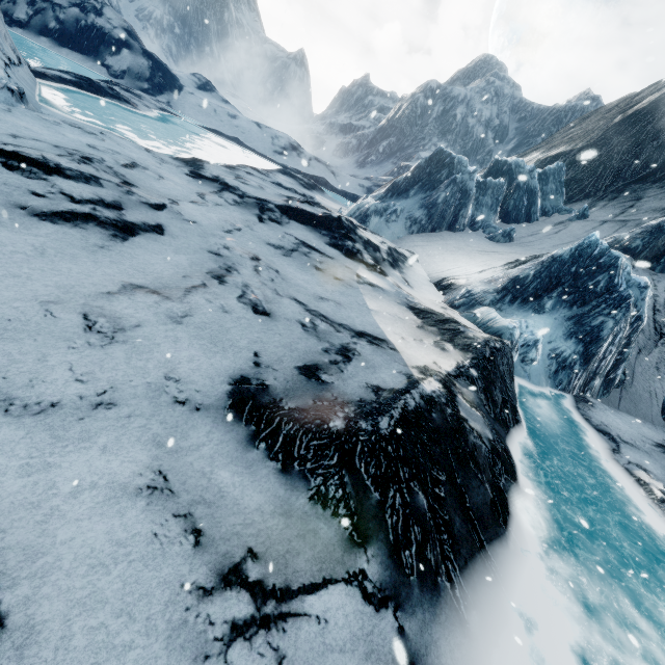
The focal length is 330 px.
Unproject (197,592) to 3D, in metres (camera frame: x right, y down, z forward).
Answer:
(-1.24, 2.39, 3.06)

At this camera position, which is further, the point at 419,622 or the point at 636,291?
the point at 636,291

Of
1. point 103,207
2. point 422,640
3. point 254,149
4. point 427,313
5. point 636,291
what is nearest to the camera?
point 422,640

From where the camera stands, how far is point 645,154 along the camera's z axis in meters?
29.6

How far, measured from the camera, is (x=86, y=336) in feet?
15.8

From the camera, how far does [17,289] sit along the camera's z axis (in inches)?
198

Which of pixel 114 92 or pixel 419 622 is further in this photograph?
pixel 114 92

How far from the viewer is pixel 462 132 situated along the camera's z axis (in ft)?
202

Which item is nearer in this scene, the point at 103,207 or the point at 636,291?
the point at 103,207

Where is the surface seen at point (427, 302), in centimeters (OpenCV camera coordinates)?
(401, -125, 1403)

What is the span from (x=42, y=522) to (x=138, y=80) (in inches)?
1855

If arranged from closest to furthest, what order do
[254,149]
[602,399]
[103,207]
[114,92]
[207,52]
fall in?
[103,207]
[602,399]
[114,92]
[254,149]
[207,52]

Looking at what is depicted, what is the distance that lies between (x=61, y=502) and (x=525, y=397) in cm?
1303

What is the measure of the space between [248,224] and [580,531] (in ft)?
42.1

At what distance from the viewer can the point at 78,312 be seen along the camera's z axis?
5.11m

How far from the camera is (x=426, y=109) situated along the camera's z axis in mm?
63625

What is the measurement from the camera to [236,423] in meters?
4.81

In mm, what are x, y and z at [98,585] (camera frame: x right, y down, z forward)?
(-1968, 2125, 2793)

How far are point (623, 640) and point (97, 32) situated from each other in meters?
54.4

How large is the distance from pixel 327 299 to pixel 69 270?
615 centimetres

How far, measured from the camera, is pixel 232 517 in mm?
3830

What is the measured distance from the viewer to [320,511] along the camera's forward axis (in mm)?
4238

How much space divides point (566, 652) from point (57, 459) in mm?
7025
